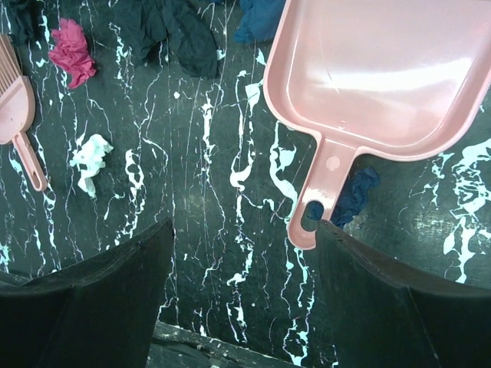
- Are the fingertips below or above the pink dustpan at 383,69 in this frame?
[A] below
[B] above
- A
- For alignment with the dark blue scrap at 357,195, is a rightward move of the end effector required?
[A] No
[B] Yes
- B
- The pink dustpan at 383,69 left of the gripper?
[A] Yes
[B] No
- B
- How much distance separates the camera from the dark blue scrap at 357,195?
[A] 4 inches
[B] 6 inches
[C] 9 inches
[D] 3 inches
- C
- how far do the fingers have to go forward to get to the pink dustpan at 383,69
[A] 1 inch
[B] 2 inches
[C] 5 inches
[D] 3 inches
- C
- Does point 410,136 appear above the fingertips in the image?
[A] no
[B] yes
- B
